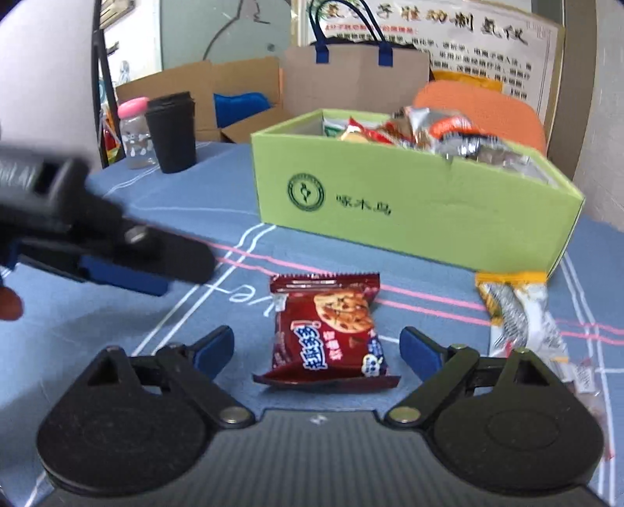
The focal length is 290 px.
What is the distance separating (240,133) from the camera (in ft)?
1.892

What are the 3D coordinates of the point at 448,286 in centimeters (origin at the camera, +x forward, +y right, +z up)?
(21.0, 9.8, -2.0)

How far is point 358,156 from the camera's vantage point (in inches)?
8.19

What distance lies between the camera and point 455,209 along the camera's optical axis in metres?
0.200

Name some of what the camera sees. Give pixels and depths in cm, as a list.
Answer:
- red cookie packet [327,332]: 14.4 cm
- green box [410,211]: 21.7 cm
- worktop [429,273]: 22.2 cm

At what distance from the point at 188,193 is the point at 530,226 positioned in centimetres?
37.7

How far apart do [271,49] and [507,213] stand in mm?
1184

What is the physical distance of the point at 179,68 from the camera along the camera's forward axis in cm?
46.5

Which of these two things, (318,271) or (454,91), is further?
(454,91)

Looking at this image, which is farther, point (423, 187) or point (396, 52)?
point (396, 52)

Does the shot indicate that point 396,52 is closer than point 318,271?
No

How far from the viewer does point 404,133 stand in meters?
0.249

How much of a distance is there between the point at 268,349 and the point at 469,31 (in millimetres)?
1050

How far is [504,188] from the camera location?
174 mm

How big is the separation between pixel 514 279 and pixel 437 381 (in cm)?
15.7

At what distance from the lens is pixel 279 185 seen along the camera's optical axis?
25.0 centimetres

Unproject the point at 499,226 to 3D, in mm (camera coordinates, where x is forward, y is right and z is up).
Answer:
(191, 135, 26)

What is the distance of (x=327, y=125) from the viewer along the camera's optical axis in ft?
1.144
